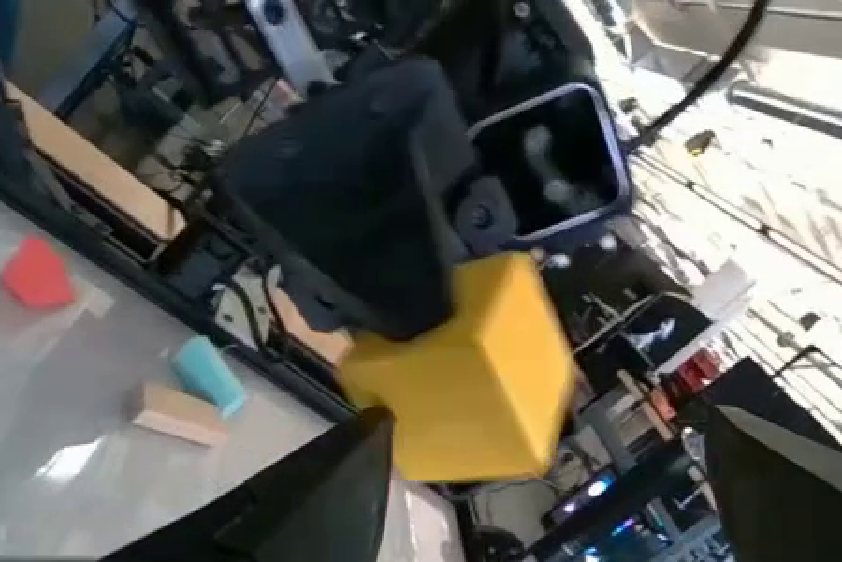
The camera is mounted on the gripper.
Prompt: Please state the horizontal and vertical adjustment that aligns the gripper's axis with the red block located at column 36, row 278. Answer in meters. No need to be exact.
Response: 0.30 m left; 0.05 m down

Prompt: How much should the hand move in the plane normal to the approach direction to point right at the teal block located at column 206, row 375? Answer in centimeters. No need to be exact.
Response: 22 cm left; 13 cm down

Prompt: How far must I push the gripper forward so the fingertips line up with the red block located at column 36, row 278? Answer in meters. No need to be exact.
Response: 0.28 m

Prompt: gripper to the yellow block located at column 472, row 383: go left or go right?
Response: Left

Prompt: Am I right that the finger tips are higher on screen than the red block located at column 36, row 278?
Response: No

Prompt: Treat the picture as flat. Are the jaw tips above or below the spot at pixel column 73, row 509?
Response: Above

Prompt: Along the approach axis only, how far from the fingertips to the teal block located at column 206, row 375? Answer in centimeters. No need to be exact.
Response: 32 cm

